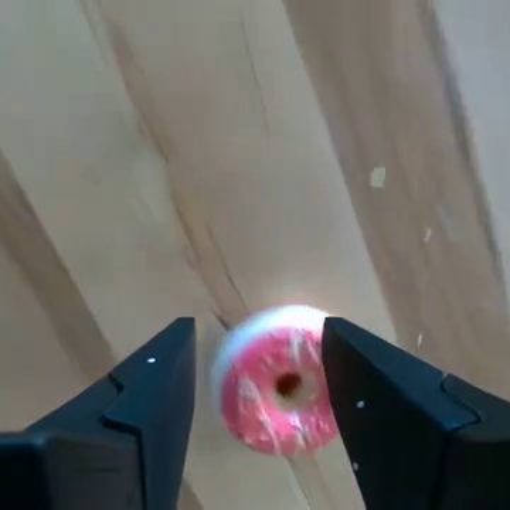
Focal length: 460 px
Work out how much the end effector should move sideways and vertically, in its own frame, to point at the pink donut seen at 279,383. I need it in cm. Go 0.7 cm to the right and 2.9 cm down.
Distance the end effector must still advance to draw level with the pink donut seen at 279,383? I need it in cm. 2.1 cm ahead.
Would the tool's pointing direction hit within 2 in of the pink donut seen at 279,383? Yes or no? Yes
